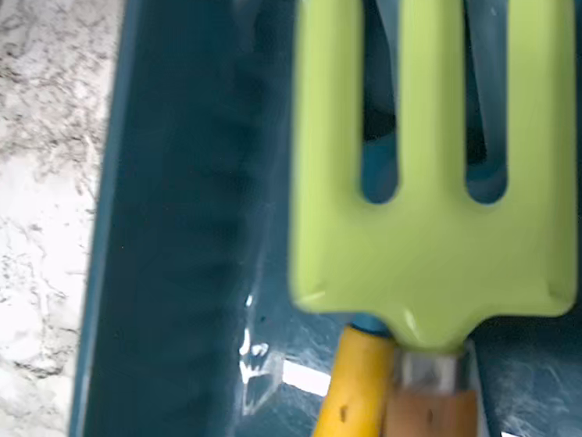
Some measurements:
1. Work out how far the spot at pixel [304, 394] is from the camera's viewpoint. In cm, please. Reply in plain English.
Depth: 19.5 cm.
2. Camera distance of the spot at pixel [369, 227] in cm? Reply in plain English.
It's about 12.6 cm away.
3. Give me the depth of the spot at pixel [408, 102]. In cm, please. Reply in plain English.
Its depth is about 12.9 cm.
